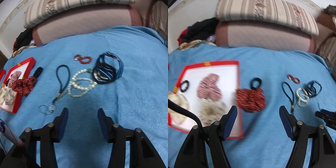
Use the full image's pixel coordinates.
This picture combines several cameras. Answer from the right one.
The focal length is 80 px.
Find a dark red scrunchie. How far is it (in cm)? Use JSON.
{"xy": [251, 100], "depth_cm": 21.0}
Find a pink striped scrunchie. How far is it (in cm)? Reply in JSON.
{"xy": [209, 87], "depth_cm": 20.2}
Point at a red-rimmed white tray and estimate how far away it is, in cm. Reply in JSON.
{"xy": [236, 77], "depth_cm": 27.1}
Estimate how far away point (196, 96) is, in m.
0.202
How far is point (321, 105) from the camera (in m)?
0.266
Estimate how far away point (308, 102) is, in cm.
27.1
